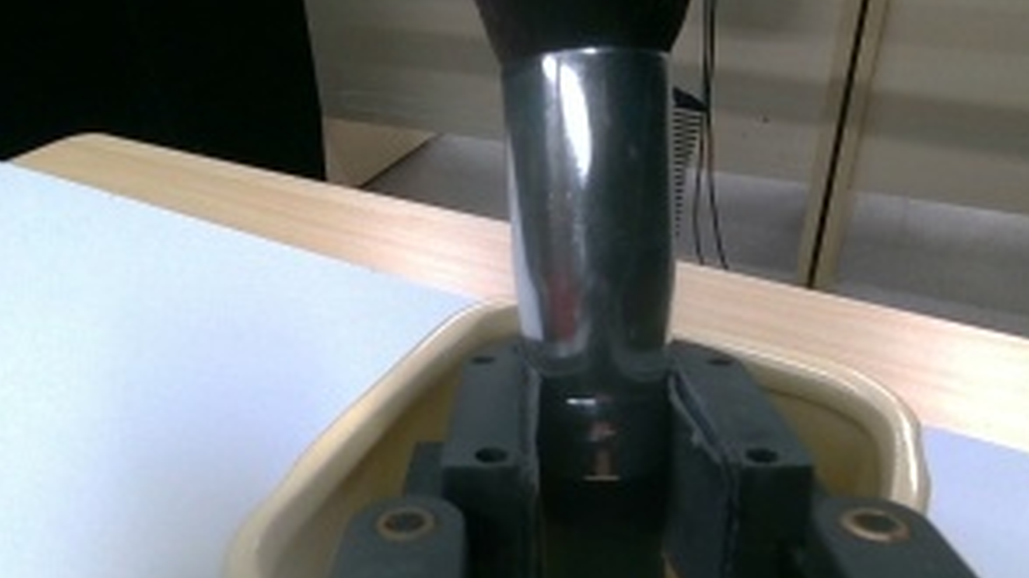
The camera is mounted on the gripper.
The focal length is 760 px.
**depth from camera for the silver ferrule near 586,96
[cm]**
about 8.4 centimeters

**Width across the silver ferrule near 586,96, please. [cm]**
about 1.9 centimeters

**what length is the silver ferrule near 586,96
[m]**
about 0.048 meters

